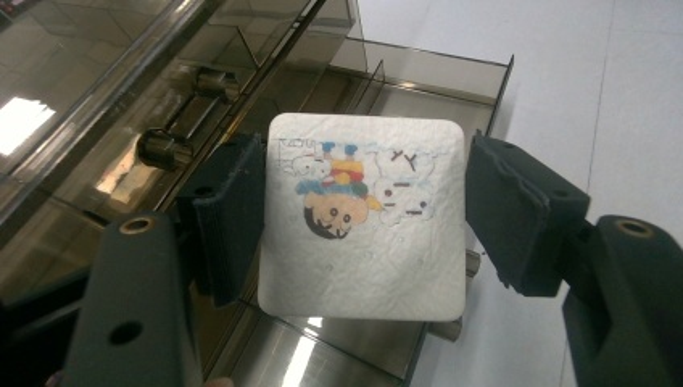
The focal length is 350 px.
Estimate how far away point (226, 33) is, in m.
0.107
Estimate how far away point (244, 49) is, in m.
0.116
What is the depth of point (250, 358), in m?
0.146
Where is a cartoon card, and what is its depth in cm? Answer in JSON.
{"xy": [363, 239], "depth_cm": 8.9}
